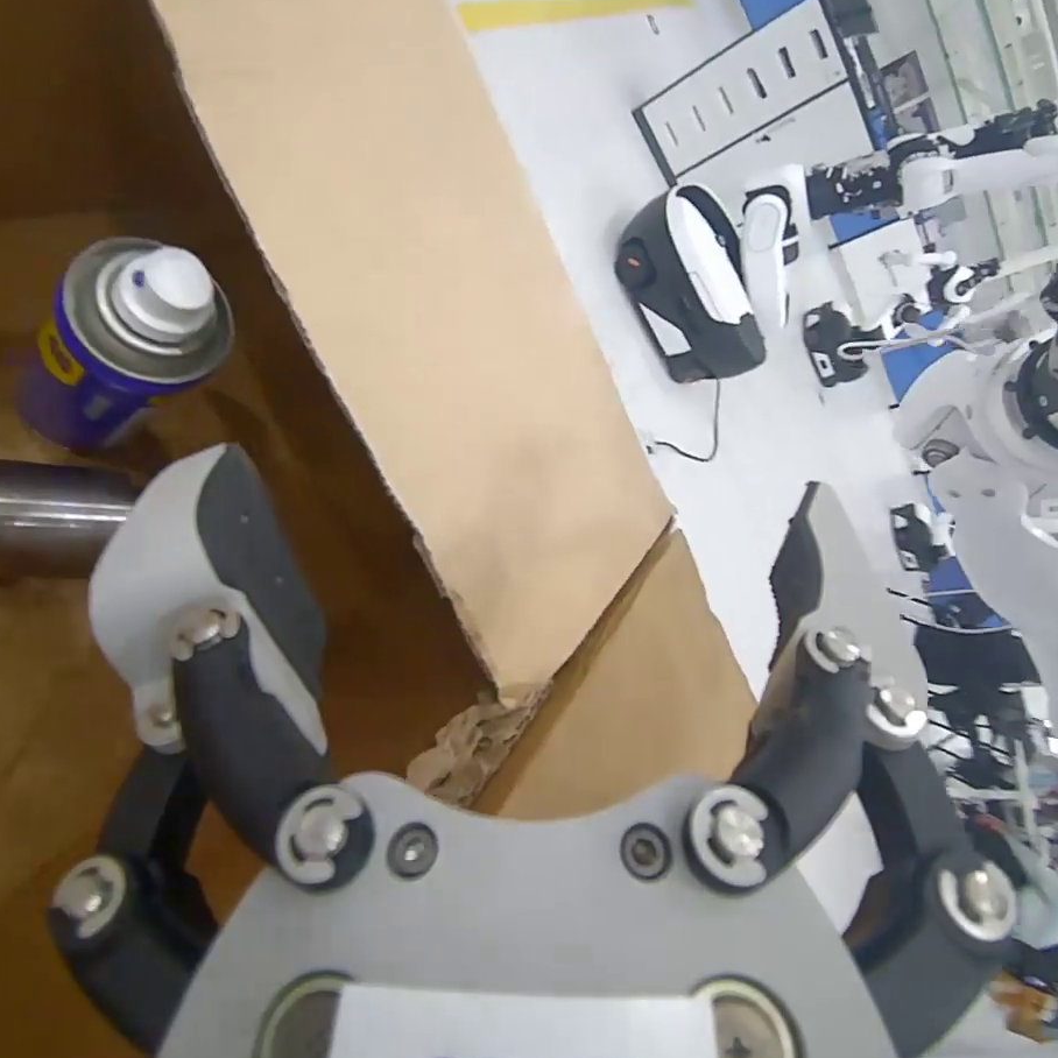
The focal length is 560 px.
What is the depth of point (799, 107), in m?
2.224
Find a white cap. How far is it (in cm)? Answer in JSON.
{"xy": [167, 290], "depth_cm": 16.4}
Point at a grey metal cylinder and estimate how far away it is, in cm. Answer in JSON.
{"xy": [27, 530], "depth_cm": 17.3}
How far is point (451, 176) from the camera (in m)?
0.178
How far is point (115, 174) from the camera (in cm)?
20.3
